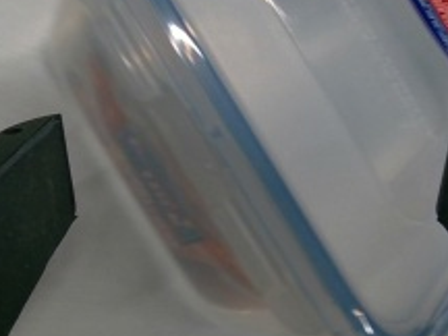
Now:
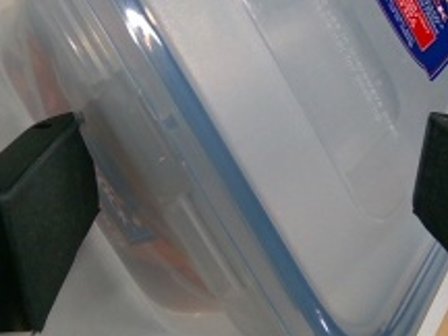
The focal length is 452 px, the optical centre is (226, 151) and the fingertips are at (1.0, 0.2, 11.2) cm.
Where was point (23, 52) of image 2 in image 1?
[84, 71]
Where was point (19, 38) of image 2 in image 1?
[81, 59]
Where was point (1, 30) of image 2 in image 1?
[64, 52]
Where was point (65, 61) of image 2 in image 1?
[121, 78]
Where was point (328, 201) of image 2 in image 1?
[367, 204]
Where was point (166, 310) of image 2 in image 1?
[217, 307]
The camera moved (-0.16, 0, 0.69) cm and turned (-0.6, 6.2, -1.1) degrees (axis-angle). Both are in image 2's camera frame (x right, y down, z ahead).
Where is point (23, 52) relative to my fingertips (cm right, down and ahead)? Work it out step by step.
Same point in image 1: (84, 71)
Lens distortion: small
Without the rotation = (84, 71) rotated by (0.6, -6.2, 1.1) degrees = (30, 59)
Parallax in x = 30 - 23 = 7 px, too small to triangulate
Estimated depth ~ 10.6 cm
Right of the camera = (x - centre x) * depth / focal length = (23 - 226) * 10.6 / 452 = -4.8 cm
Down from the camera = (y - centre y) * depth / focal length = (52 - 151) * 10.6 / 452 = -2.3 cm
Offset = (right, down, depth) - fingertips = (-4.8, -2.3, 10.6) - (1.0, 0.2, 11.2) = (-5.8, -2.5, -0.6) cm
Between the fingers? no
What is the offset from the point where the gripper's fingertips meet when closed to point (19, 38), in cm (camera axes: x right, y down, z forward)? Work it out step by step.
Same point in image 1: (81, 59)
Lens distortion: small
Without the rotation = (81, 59) rotated by (0.6, -6.2, 1.1) degrees = (26, 47)
Parallax in y = 47 - 38 = 9 px, too small to triangulate
Estimated depth ~ 10.8 cm
Right of the camera = (x - centre x) * depth / focal length = (19 - 226) * 10.8 / 452 = -4.9 cm
Down from the camera = (y - centre y) * depth / focal length = (38 - 151) * 10.8 / 452 = -2.7 cm
Offset = (right, down, depth) - fingertips = (-4.9, -2.7, 10.8) - (1.0, 0.2, 11.2) = (-5.9, -2.9, -0.4) cm
Between the fingers? no
